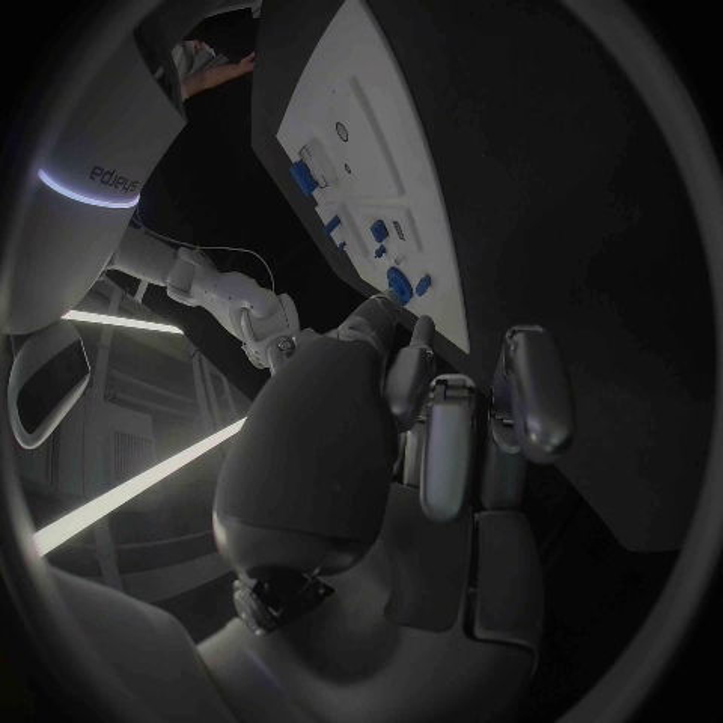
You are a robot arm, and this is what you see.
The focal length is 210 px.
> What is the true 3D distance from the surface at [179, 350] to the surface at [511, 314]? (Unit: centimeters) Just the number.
355.6
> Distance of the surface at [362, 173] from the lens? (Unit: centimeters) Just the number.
21.5
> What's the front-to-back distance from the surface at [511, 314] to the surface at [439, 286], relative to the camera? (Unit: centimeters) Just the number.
8.5
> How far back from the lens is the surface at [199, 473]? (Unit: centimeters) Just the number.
201.2
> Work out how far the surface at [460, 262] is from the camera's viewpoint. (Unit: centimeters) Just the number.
21.2
